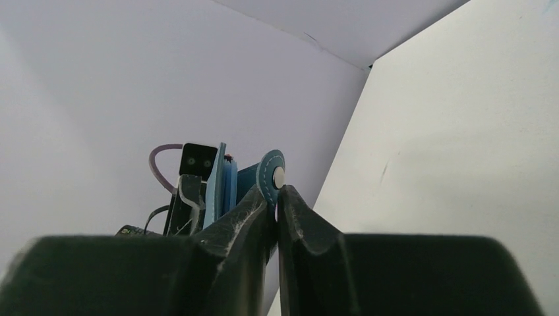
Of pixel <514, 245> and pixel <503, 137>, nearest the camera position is pixel <514, 245>.
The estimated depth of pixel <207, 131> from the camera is 73 cm.
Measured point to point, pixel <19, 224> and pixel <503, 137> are 94 cm apart.
